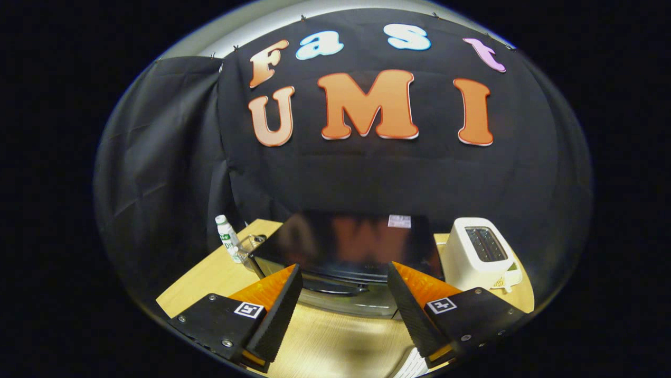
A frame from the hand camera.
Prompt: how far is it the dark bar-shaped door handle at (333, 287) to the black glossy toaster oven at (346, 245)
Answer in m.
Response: approx. 0.085m

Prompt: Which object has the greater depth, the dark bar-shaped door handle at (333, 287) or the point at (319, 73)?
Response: the point at (319, 73)

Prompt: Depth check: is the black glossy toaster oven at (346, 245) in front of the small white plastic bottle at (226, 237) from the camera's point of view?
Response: yes

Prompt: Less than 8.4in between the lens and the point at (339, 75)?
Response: no

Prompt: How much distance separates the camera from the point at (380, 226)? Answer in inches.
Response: approx. 12.2in

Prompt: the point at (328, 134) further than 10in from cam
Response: yes

